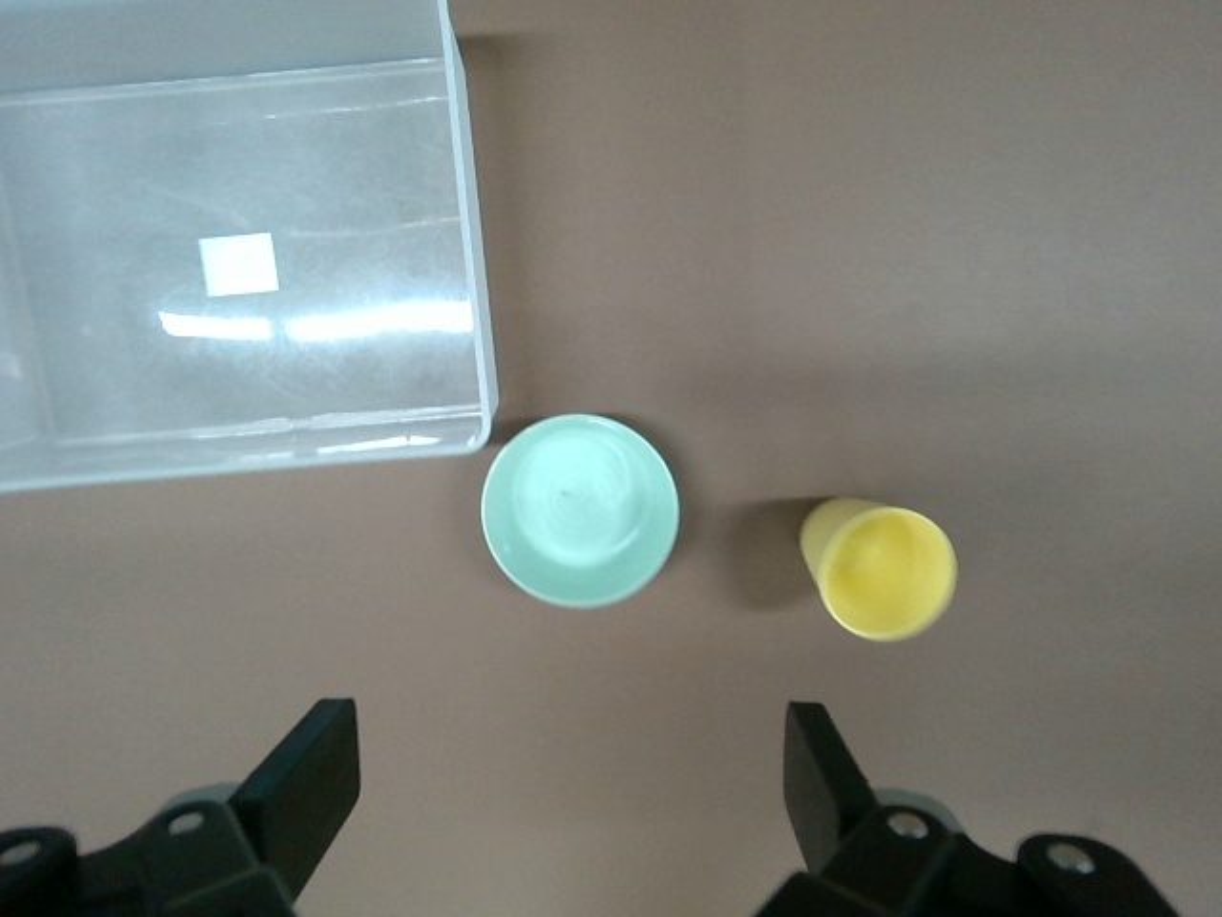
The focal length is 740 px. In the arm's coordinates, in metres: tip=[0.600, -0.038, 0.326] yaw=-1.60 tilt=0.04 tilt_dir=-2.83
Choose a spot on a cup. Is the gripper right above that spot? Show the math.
Cup: at (881, 562)
Spot straight below the gripper: (595, 497)
Gap right in the picture ~ 0.180 m
Gap up in the picture ~ -0.040 m
Picture right, in the arm's axes = (cos(yaw), sin(yaw)) = (cos(-1.60), sin(-1.60)) = (-0.029, -1.000)
Picture up, in the arm's axes = (-sin(yaw), cos(yaw)) = (1.000, -0.029)
Move = gap right * picture right + gap up * picture up = 0.180 * (-0.029, -1.000) + (-0.040) * (1.000, -0.029) = (-0.045, -0.179) m
Target = tip + move = (0.600, -0.038) + (-0.045, -0.179) = (0.555, -0.217) m
Distance to move = sqrt((-0.045)**2 + (-0.179)**2) = 0.185 m
Lined up (within 0.02 m)? 0.185 >= 0.02, so no
